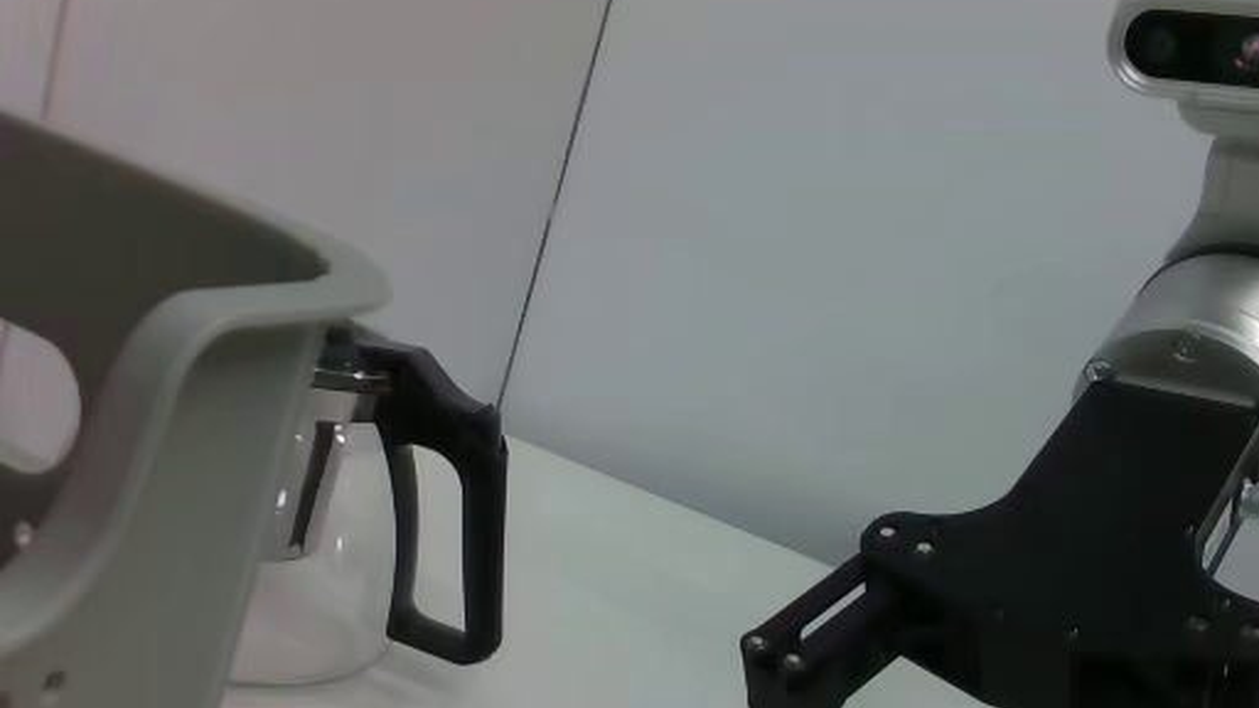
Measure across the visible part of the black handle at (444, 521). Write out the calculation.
True size: about 11.1 cm
Edge pixels: (426, 351), (459, 664)
Apparent size = sqrt((459 - 426)^2 + (664 - 351)^2) = 315 px
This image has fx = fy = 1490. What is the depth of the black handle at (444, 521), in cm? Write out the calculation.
Depth = focal length * true size / apparent size = 1490 * 11.1 / 315 = 52.5 cm
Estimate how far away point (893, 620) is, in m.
0.339
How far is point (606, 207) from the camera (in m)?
0.876
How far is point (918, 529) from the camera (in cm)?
34.5
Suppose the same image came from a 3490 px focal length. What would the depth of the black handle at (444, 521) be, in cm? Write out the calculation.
Depth = focal length * true size / apparent size = 3490 * 11.1 / 315 = 123.0 cm
